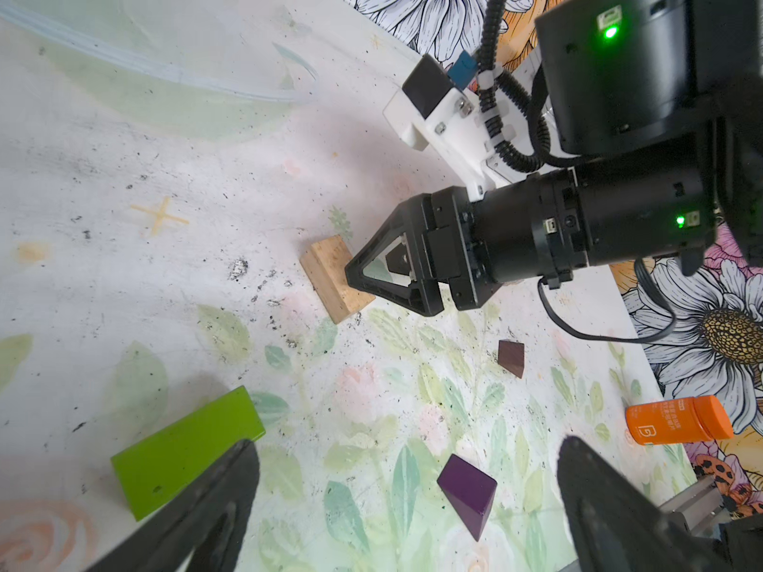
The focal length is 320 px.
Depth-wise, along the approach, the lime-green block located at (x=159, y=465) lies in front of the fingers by 4 centimeters.
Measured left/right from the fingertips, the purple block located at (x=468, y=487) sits 5 centimeters to the right.
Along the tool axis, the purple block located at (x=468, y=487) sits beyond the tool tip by 10 centimeters.
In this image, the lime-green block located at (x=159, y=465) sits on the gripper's left.
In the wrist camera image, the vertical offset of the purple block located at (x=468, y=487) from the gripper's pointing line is 17 centimeters down.
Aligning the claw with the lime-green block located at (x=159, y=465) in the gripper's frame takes 12 centimeters to the left and 6 centimeters down.
